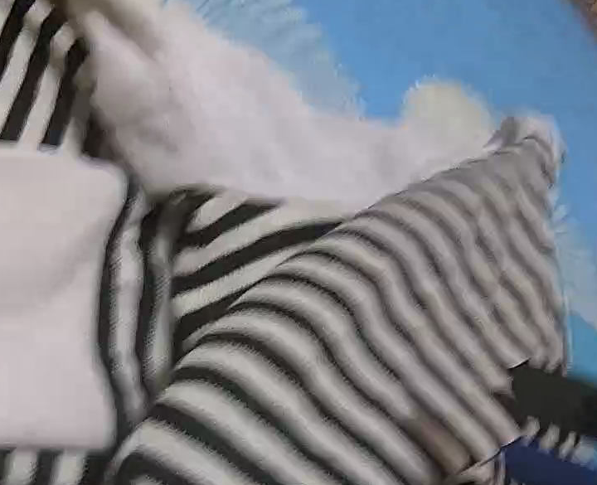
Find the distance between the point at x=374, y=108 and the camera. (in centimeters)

Close to 37.2 cm.

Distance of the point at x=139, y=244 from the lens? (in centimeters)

Estimated at 21.3 cm.

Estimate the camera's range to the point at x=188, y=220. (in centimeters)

21.8 cm, roughly.

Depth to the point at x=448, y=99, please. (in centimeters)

I'd estimate 44.5 cm.

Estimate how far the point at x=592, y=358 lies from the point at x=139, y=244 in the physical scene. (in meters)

Best guess: 0.379 m.

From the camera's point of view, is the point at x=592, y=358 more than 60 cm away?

no

